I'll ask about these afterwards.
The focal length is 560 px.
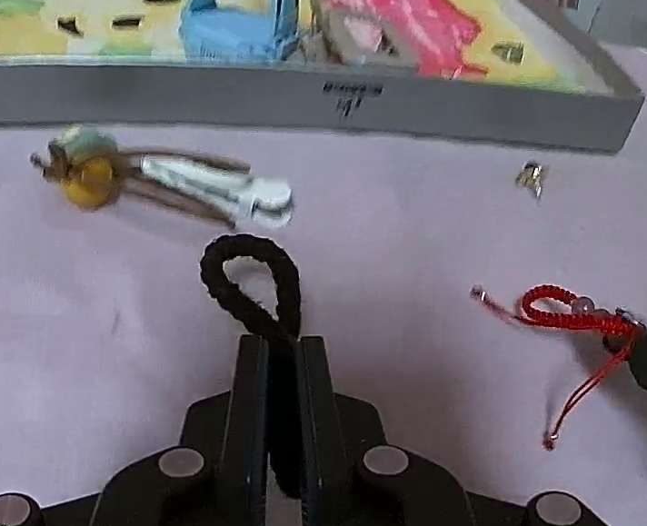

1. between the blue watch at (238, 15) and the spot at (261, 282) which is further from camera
the blue watch at (238, 15)
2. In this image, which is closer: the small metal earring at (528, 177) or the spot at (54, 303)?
the spot at (54, 303)
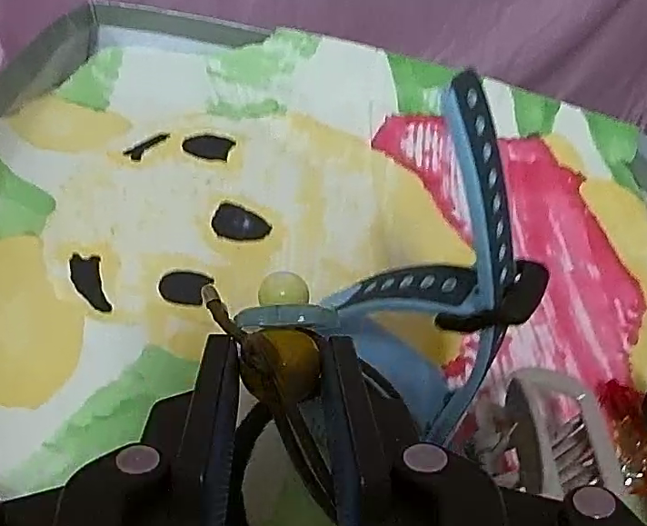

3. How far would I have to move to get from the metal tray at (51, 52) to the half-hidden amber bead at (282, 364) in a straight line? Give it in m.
0.194 m
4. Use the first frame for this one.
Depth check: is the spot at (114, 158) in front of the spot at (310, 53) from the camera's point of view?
yes
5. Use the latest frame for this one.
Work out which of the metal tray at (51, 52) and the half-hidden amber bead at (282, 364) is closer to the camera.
the half-hidden amber bead
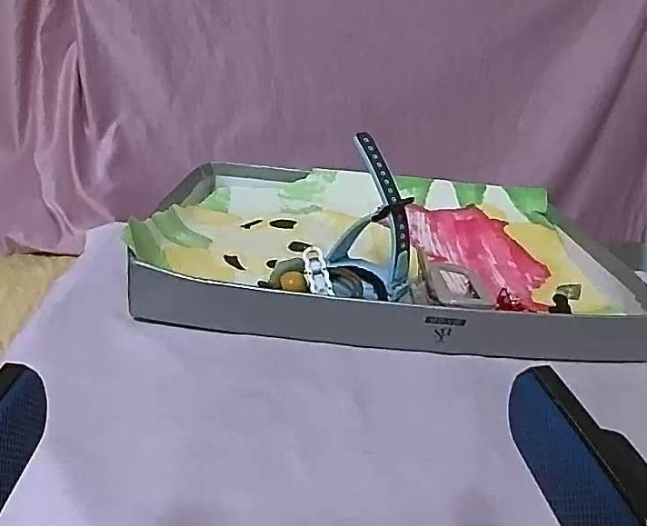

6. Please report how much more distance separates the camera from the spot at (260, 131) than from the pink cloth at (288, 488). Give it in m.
0.876 m
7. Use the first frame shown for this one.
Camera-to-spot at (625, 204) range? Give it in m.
0.243 m
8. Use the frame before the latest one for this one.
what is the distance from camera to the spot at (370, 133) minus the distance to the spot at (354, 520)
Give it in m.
0.198 m
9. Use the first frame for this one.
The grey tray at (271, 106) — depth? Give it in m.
0.212 m
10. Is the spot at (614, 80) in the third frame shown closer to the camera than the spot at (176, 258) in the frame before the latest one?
no
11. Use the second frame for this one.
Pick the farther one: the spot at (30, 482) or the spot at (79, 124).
the spot at (79, 124)
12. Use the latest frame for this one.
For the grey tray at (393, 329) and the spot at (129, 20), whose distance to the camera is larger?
the spot at (129, 20)
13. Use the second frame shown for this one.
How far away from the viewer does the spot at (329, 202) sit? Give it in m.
0.238 m
